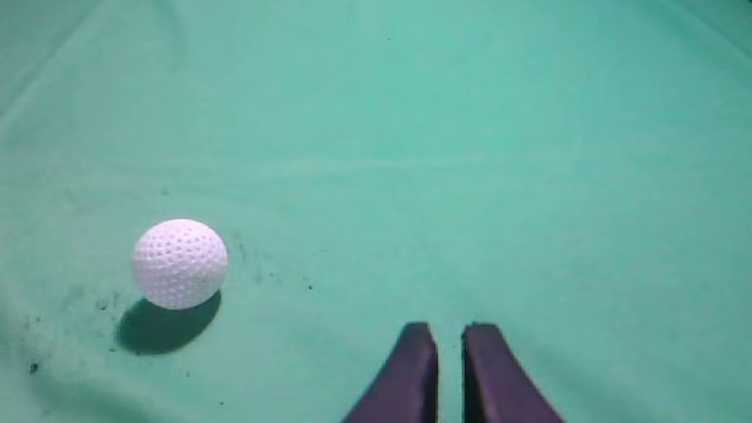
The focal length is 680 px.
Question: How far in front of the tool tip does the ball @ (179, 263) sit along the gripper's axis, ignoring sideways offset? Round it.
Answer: approx. 16cm

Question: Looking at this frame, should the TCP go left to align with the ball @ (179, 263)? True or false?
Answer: true

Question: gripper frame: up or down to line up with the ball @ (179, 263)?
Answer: down

